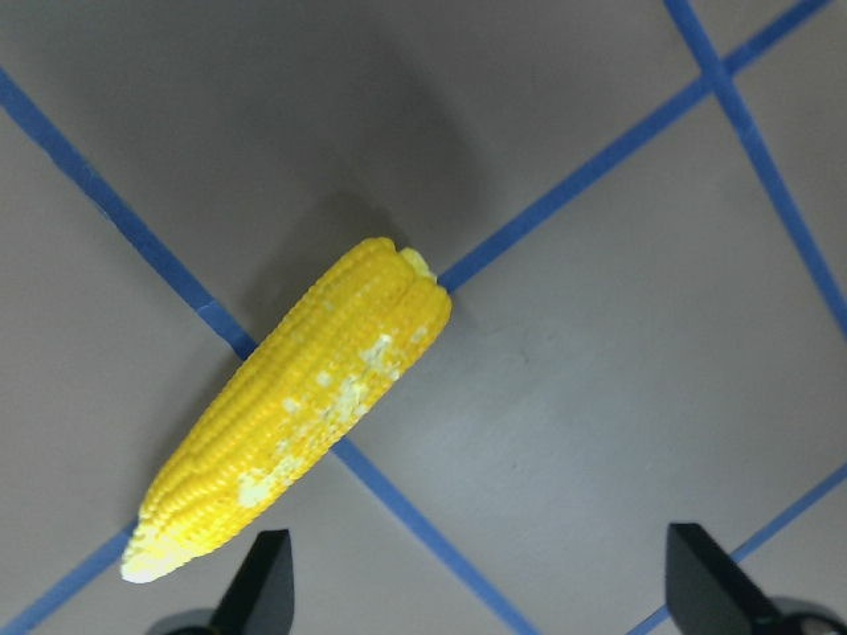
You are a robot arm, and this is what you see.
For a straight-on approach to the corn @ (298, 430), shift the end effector 62 mm left and 7 mm up.
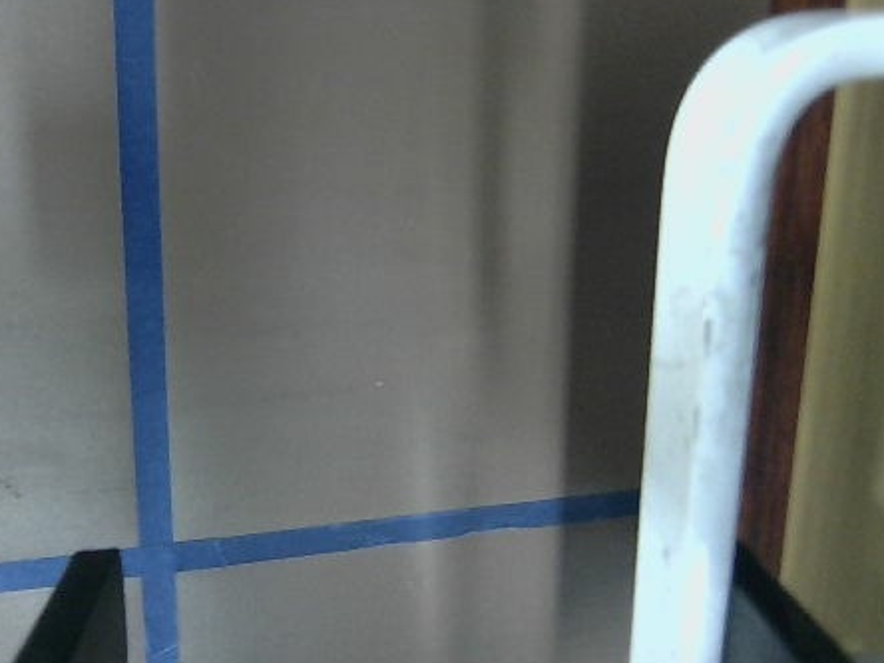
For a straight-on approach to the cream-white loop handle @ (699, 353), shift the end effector 40 mm right and 44 mm up.
